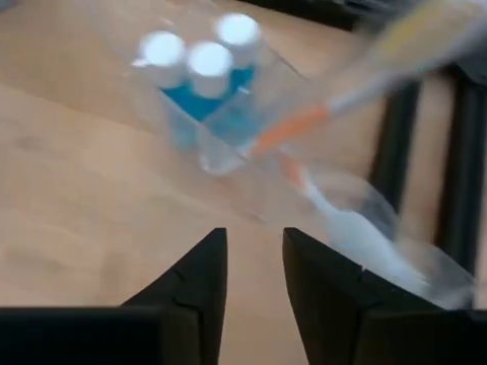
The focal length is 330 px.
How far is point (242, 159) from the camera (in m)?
0.254
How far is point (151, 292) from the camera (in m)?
0.063
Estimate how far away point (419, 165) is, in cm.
25.9
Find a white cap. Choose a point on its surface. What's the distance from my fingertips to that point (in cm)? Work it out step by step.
Where the fingertips would meet: at (254, 239), depth ≈ 10.9 cm
White cap: at (208, 57), depth ≈ 17.7 cm
Ahead = object depth - fingertip depth = 17.7 - 10.9 = 6.8 cm
Right of the fingertips ≈ -1.8 cm
Down from the fingertips ≈ -8.7 cm
Distance = √(ahead² + right² + down²) = √(6.8² + (-1.8)² + (-8.7)²) = 11.2 cm
